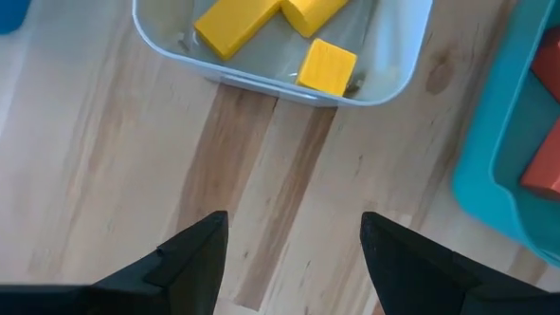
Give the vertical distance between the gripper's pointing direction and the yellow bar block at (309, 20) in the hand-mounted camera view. up by 81 mm
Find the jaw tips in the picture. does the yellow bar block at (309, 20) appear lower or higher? higher
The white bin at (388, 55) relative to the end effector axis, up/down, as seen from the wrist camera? up by 59 mm
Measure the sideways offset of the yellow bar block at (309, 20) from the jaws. right by 13 mm
